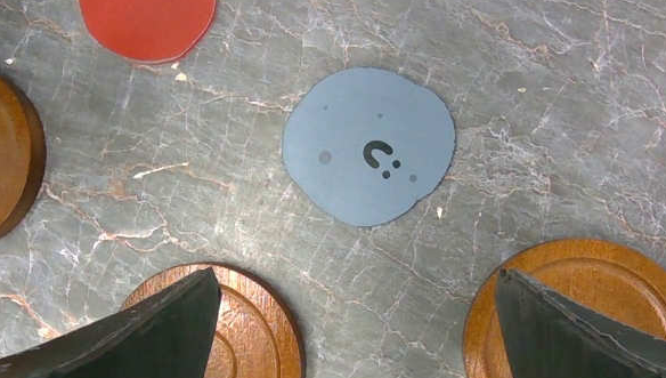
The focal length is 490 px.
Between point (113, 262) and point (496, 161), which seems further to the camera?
point (113, 262)

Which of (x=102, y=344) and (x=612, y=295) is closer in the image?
(x=102, y=344)

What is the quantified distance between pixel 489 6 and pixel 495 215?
0.108 meters

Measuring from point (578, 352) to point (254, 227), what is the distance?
0.658 ft

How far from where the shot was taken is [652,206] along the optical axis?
0.760 feet

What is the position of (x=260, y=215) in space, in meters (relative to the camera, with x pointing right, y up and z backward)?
(-0.039, -0.014, -0.269)

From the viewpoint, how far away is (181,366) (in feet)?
0.388

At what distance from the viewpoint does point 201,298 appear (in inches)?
5.23

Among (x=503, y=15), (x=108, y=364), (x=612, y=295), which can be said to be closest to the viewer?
(x=108, y=364)

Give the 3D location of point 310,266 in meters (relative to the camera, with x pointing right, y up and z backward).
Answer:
(-0.011, -0.041, -0.261)

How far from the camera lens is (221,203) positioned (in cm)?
27.4

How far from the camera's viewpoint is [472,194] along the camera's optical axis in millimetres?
249

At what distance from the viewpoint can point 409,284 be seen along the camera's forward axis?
0.820ft

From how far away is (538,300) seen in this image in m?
0.111

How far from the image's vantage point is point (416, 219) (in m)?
0.253

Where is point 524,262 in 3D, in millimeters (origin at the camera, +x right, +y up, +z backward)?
(92, -35, -230)

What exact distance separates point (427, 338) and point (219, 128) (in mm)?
159

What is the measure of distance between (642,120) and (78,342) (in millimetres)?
256

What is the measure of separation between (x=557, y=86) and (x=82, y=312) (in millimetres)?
285

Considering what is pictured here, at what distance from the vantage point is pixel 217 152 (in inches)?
10.93

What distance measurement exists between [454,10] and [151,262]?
0.213m

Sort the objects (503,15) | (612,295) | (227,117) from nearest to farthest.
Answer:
(612,295) < (503,15) < (227,117)
